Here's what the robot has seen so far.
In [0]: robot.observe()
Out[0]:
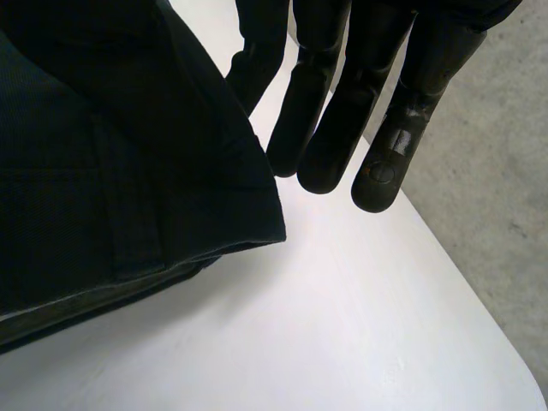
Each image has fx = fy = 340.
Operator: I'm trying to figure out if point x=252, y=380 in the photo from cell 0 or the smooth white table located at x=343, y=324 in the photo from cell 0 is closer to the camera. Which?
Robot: Point x=252, y=380 in the photo from cell 0
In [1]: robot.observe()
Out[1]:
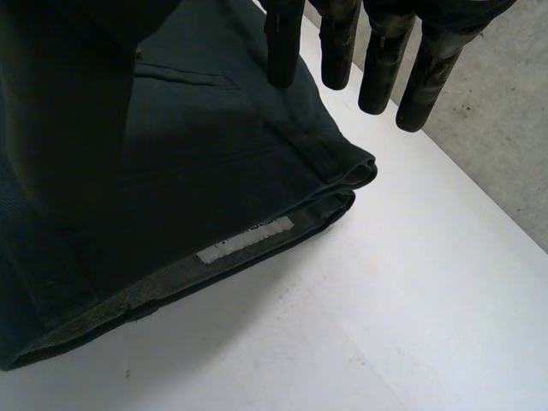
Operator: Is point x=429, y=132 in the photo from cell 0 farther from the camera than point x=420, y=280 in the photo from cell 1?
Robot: Yep
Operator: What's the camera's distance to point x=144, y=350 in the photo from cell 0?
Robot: 13.8 cm
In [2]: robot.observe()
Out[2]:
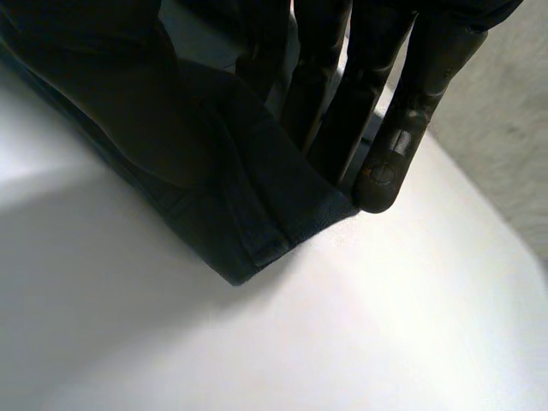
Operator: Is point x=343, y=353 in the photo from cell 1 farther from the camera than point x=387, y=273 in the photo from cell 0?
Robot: Nope
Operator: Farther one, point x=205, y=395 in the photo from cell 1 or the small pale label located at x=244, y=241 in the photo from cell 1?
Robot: The small pale label located at x=244, y=241 in the photo from cell 1
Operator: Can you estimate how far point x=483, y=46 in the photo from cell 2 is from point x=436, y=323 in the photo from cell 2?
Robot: 53.4 cm
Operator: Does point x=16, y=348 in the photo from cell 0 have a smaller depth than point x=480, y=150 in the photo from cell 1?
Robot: Yep
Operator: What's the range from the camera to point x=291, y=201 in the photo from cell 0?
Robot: 28.8 cm
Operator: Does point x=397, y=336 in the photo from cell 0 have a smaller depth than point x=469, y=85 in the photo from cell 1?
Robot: Yep
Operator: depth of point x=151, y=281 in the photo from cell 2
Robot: 13.8 cm
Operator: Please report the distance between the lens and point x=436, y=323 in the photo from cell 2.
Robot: 25.0 cm
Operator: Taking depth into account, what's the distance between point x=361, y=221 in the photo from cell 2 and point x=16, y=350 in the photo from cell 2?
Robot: 22.1 cm
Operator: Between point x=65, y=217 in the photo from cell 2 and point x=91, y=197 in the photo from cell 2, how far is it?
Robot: 1.4 cm
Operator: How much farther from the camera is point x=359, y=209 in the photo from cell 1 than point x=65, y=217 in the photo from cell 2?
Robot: 14.1 cm
